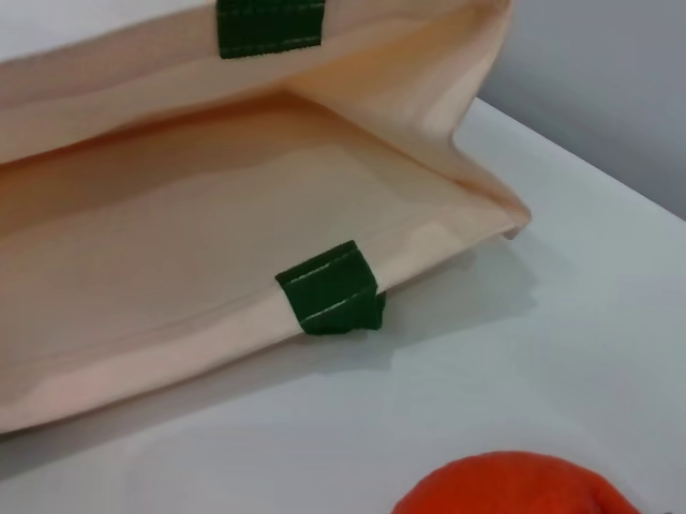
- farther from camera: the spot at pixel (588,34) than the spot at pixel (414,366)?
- Yes.
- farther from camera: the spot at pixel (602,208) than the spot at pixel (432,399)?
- Yes.
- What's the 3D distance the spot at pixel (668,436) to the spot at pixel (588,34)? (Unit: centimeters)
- ~22.3cm.
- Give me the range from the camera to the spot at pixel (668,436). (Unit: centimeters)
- ~26.1cm.
